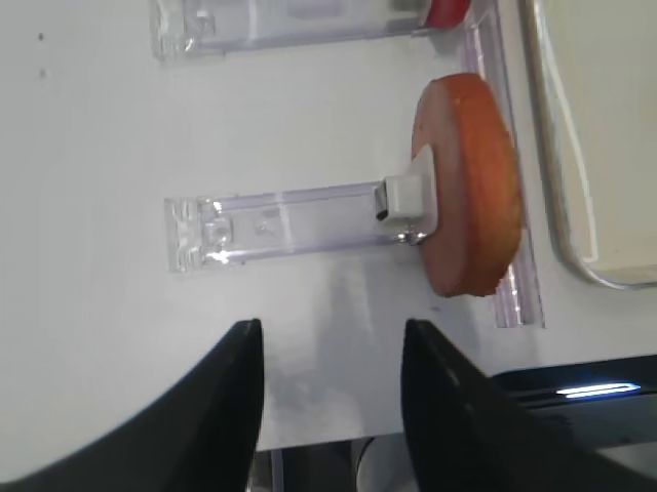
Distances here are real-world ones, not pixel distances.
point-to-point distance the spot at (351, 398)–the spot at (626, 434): 15 centimeters
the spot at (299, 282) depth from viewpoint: 26 centimeters
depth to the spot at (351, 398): 26 centimeters
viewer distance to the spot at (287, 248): 27 centimeters
